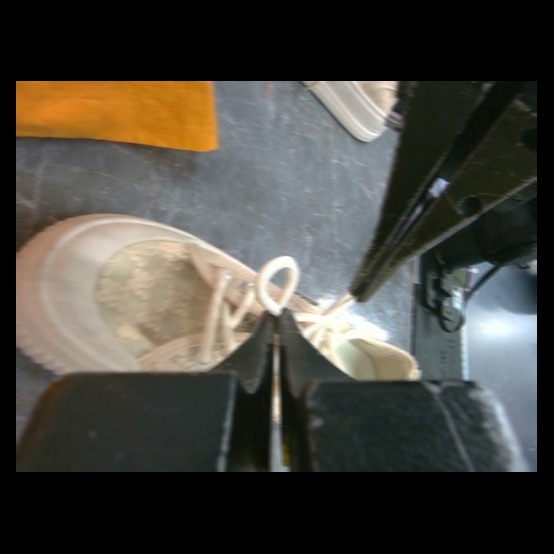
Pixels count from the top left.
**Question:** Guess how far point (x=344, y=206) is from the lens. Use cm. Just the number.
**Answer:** 36.3

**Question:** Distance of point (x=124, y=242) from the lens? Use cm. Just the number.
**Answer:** 15.4

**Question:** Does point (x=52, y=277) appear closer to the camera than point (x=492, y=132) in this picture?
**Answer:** no

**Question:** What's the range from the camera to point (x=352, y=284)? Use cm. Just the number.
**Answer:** 17.2

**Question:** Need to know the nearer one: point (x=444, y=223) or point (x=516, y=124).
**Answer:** point (x=516, y=124)

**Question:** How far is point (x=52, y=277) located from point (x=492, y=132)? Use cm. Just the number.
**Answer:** 16.8

